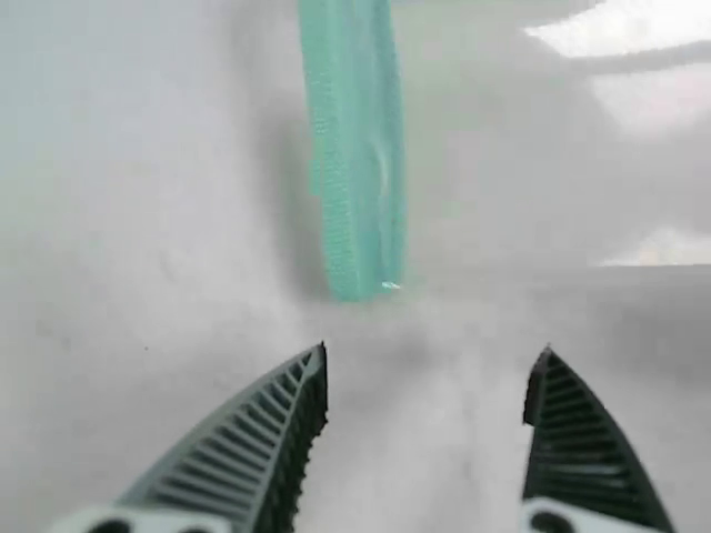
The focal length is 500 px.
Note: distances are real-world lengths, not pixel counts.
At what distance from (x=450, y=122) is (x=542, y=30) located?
4.9cm

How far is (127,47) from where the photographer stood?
209 millimetres

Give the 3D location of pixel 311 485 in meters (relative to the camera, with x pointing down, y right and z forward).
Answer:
(0.074, -0.015, 0.170)

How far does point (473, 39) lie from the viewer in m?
0.191

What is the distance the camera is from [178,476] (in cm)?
8.3

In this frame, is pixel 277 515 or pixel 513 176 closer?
pixel 277 515

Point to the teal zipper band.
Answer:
(356, 167)

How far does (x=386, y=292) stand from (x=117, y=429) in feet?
0.359

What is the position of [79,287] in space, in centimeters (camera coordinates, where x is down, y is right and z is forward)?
(0.7, -10.7, 19.4)

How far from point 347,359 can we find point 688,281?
11.8 centimetres

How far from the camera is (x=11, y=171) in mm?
207

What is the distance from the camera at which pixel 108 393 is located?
0.185m

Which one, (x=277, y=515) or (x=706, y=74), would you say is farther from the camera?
(x=706, y=74)

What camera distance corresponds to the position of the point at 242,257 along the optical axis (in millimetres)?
188

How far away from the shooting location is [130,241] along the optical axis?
0.639 ft

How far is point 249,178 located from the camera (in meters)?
0.193

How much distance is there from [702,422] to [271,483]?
14.5 cm
